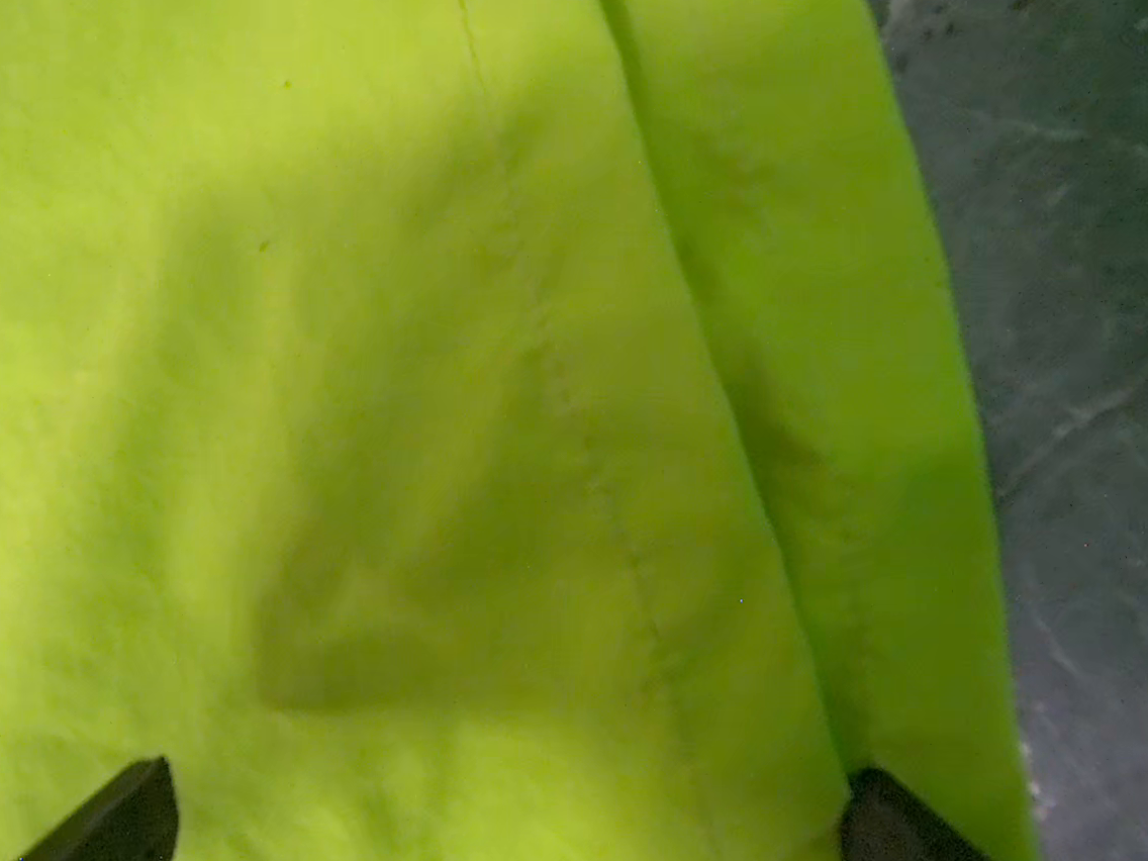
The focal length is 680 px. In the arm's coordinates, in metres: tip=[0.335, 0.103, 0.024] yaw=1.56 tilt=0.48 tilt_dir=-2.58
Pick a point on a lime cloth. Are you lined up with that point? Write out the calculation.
Lime cloth: pixel (271, 352)
Going straight down, the gripper lands at: (516, 764)
Offset right in the image ≈ -0.036 m
Offset up in the image ≈ 0.059 m
Image right, in the arm's axes = (cos(yaw), sin(yaw)) = (cos(1.56), sin(1.56)) = (0.011, 1.000)
Image up, in the arm's axes = (-sin(yaw), cos(yaw)) = (-1.000, 0.011)
Move = offset right × image right + offset up × image up = -0.036 × (0.011, 1.000) + 0.059 × (-1.000, 0.011) = (-0.059, -0.035) m
Target = tip + move = (0.335, 0.103) + (-0.059, -0.035) = (0.276, 0.068) m
Distance to move = √((-0.059)² + (-0.035)²) = 0.069 m
Lined up (within 0.02 m)? 0.069 ≥ 0.02, so no
